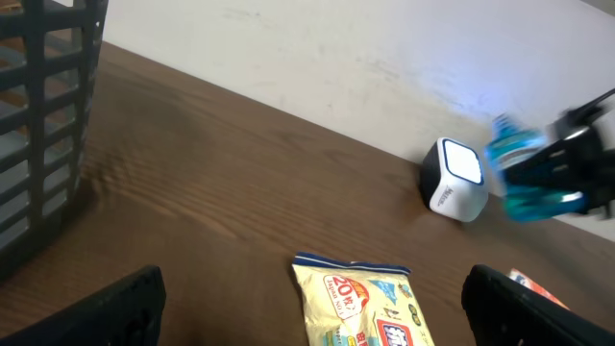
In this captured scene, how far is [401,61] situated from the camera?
1.785 ft

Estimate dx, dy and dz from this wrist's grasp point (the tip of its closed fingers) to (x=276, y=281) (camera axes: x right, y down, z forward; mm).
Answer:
(-30, 66, 196)

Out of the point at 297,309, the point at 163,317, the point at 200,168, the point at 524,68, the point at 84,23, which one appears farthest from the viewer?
the point at 524,68

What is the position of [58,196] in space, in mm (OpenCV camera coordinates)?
(-177, 16, 218)

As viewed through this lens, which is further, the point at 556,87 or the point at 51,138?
the point at 556,87

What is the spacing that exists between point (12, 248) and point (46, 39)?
0.441ft

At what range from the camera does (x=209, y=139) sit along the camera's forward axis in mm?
435

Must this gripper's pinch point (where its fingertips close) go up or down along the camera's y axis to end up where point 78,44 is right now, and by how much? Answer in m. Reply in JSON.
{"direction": "up", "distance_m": 0.104}

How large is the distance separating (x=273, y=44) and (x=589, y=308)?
64.2 centimetres

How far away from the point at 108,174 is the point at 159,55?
344mm

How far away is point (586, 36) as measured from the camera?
50.1 centimetres

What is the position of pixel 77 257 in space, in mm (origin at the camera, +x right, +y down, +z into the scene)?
(-181, 65, 240)

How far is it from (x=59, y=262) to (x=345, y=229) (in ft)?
0.925

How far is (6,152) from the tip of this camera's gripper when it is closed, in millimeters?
178

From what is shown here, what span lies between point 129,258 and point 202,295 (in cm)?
6.8

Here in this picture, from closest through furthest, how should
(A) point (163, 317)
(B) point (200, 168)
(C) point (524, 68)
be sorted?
1. (A) point (163, 317)
2. (B) point (200, 168)
3. (C) point (524, 68)

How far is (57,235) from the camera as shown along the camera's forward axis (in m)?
0.247

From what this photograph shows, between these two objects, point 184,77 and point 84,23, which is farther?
point 184,77

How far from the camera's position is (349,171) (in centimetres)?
51.2

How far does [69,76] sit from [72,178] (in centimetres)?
8.2

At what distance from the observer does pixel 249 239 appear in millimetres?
318

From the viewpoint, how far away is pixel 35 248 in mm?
226

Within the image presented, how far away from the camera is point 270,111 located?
1.903 feet

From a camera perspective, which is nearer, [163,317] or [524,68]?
[163,317]

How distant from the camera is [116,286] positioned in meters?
0.078

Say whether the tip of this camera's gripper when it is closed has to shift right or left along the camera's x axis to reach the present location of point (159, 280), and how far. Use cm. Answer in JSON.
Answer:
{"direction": "left", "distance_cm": 4.5}

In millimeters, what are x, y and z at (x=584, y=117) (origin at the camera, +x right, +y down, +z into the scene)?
(318, -65, 357)
